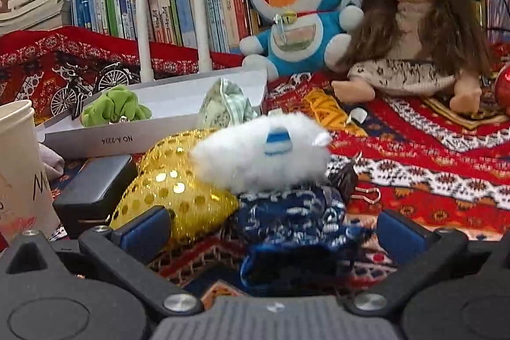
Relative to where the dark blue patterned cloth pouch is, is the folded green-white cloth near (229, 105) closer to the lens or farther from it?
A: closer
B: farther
B: farther
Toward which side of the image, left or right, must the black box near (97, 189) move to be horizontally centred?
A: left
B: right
B: right
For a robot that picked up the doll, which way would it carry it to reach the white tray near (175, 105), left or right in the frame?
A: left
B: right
A: left
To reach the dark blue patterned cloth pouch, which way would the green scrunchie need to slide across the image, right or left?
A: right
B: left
A: right
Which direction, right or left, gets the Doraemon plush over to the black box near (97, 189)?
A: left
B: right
A: left
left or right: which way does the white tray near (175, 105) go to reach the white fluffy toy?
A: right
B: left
A: right
